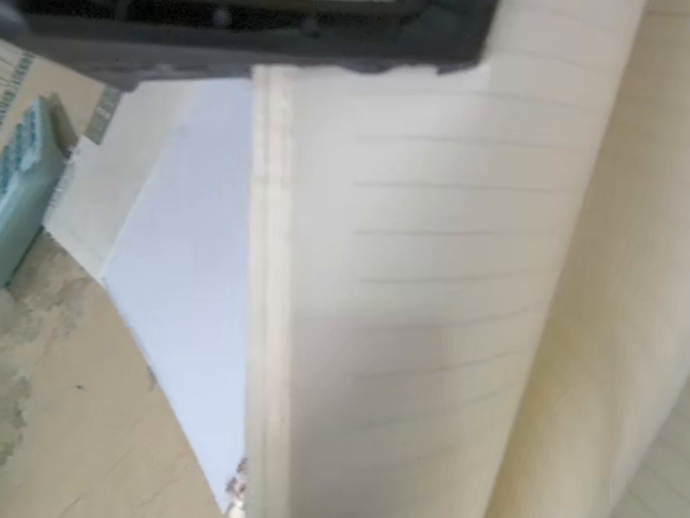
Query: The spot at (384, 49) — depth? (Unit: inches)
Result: 4.6
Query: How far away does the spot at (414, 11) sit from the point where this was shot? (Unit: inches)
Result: 4.6
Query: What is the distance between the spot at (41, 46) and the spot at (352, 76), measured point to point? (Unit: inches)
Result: 2.2
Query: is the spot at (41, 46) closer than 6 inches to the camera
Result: yep
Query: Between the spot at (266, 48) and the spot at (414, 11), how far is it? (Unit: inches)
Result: 1.1
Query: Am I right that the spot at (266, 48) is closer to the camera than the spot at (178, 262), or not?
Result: yep
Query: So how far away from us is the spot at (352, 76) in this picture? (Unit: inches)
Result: 4.9
